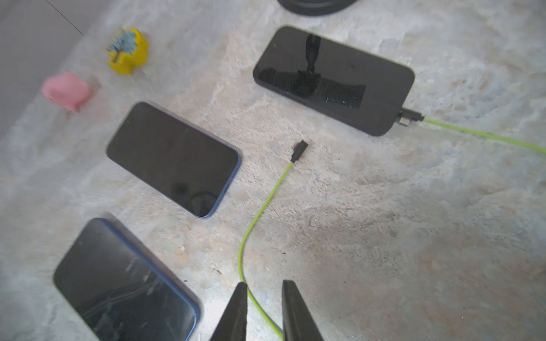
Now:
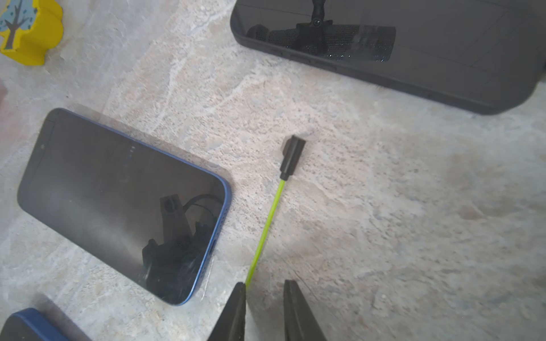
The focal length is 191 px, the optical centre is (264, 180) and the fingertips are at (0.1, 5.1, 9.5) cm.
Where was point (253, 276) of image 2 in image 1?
[247, 207]
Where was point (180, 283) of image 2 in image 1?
[206, 204]
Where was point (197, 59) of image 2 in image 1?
[231, 87]
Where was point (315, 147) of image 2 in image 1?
[290, 142]
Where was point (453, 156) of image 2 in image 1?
[357, 154]
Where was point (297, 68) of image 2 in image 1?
[286, 100]
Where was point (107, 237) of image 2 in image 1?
[163, 178]
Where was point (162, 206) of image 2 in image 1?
[200, 164]
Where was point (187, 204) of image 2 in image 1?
[215, 164]
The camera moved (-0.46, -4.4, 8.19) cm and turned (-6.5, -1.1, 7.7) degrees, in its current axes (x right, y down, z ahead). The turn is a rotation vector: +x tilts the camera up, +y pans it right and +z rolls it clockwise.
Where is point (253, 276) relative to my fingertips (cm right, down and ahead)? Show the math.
Match in image 1: (247, 207)
Lens distortion: small
Without the rotation = (247, 207) rotated by (6.5, 1.1, -7.7) degrees = (253, 187)
Parallax in y = 187 - 276 = -89 px
Pixels from centre = 187 - 180 = 7 px
Depth = (focal length × move down - pixels from centre × move ahead) / parallax = (191 × (-4.4) - 7 × 8.19) / (-89) = (-840.4 - 57.33) / (-89) = -897.73 / (-89) = 10.1 cm
Right of the camera ≈ -0.6 cm
Down from the camera ≈ 4.7 cm
From the fingertips = (right, down, depth) - fingertips = (-0.6, 4.7, 10.1) - (0.1, 5.1, 9.5) = (-0.7, -0.4, 0.6) cm
Between the fingers? maybe
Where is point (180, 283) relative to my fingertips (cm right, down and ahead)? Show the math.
Match in image 1: (206, 204)
Lens distortion: small
Without the rotation = (206, 204) rotated by (6.5, 1.1, -7.7) degrees = (213, 189)
Parallax in y = 189 - 283 = -94 px
Pixels from centre = 189 - 180 = 9 px
Depth = (focal length × move down - pixels from centre × move ahead) / parallax = (191 × (-4.4) - 9 × 8.19) / (-94) = (-840.4 - 73.71) / (-94) = -914.11 / (-94) = 9.7 cm
Right of the camera ≈ -4.3 cm
Down from the camera ≈ 4.8 cm
From the fingertips = (right, down, depth) - fingertips = (-4.3, 4.8, 9.7) - (0.1, 5.1, 9.5) = (-4.4, -0.3, 0.2) cm
Between the fingers? maybe
